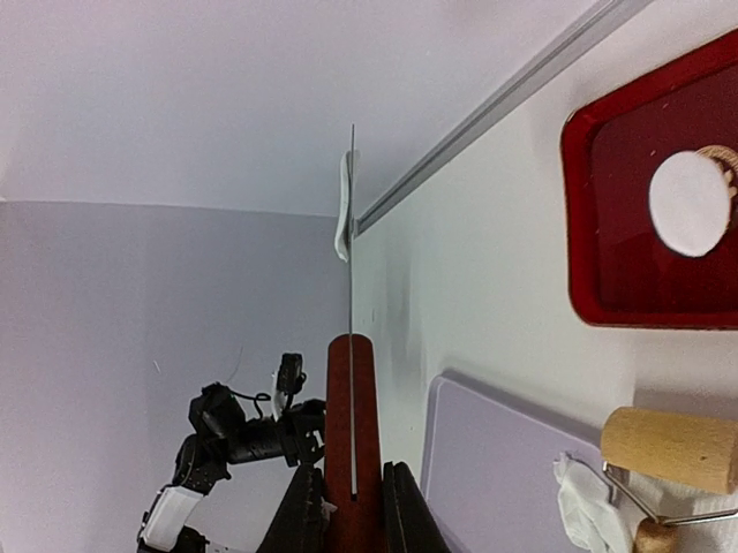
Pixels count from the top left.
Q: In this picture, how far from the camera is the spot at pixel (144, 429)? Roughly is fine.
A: 770 mm
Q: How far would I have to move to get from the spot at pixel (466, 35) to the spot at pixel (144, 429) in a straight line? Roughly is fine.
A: 944 mm
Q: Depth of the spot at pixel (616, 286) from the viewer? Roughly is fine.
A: 248 mm
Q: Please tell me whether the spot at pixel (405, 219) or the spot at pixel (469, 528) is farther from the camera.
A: the spot at pixel (405, 219)
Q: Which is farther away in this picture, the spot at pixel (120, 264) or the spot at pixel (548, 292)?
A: the spot at pixel (120, 264)
